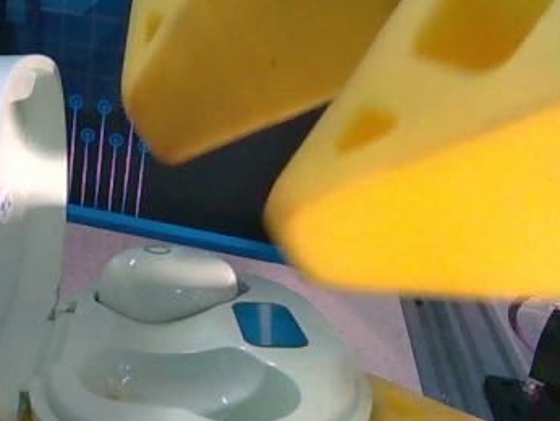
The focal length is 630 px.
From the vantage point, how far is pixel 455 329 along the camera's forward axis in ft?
2.190

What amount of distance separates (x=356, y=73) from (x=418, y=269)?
2.1cm

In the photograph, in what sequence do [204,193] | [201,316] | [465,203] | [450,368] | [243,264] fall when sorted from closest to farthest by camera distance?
[465,203] → [201,316] → [450,368] → [243,264] → [204,193]

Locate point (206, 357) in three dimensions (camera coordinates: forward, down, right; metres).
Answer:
(0.075, 0.017, -0.009)

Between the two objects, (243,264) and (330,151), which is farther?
(243,264)

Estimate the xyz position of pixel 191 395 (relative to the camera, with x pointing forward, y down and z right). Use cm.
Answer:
(6.9, 2.0, -1.0)

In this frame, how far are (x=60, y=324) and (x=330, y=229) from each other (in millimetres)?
38

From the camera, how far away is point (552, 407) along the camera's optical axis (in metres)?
0.478

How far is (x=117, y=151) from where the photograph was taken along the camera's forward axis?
0.761m

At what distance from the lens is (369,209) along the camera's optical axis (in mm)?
62

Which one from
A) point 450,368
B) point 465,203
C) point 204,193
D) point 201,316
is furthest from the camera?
point 204,193

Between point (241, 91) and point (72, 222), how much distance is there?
0.710 meters

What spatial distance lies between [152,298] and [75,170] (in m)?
0.731

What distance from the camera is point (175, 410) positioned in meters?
0.061

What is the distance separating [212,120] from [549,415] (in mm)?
455

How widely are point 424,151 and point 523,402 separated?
55.3 centimetres

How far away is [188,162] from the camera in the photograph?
0.761m

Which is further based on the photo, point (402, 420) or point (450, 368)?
point (450, 368)

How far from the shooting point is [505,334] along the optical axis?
0.676 meters

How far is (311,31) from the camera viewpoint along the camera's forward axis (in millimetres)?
107

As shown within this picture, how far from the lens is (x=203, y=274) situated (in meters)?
0.091

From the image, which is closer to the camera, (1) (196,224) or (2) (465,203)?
(2) (465,203)

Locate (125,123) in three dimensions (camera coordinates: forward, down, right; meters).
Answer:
(0.748, -0.105, -0.188)
